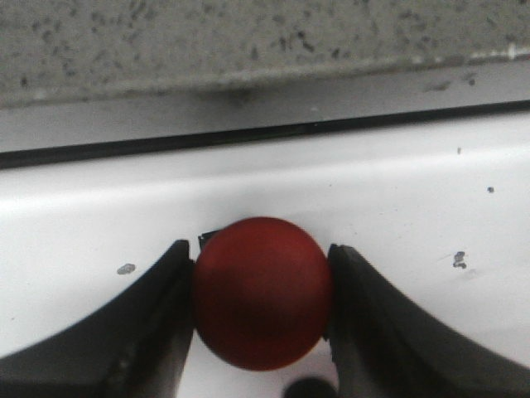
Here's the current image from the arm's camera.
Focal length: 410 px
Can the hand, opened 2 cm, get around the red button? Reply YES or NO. NO
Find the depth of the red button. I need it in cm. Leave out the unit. 10.3
